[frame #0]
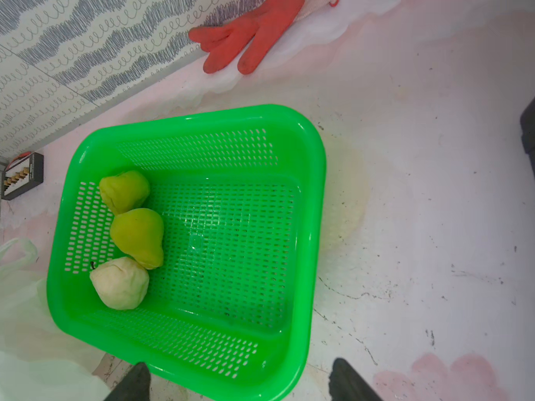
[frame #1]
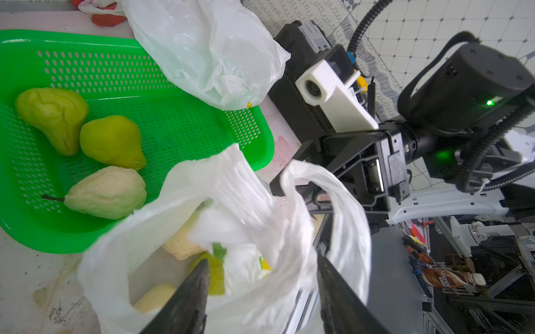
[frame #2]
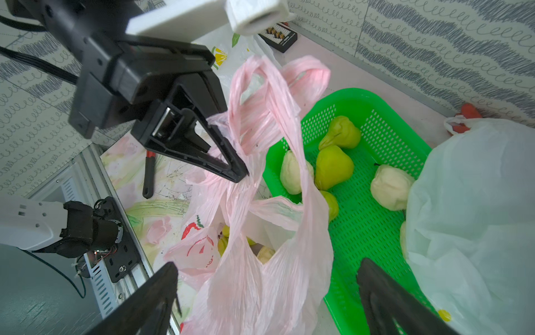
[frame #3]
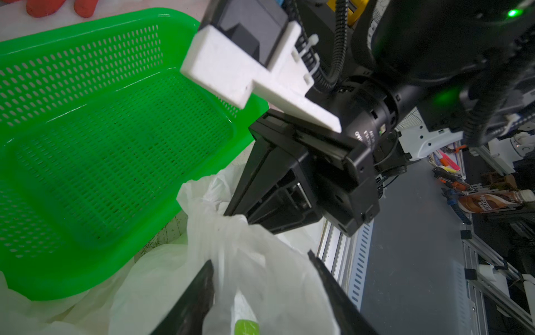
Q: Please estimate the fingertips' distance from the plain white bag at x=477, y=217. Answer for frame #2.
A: The gap is 0.323 m.
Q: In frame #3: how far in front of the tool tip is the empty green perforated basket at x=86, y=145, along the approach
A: Roughly 0.209 m ahead of the tips.
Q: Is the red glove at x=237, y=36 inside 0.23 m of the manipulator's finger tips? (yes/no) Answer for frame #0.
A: no
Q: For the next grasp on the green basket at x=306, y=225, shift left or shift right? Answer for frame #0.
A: Right, as far as I can tell.
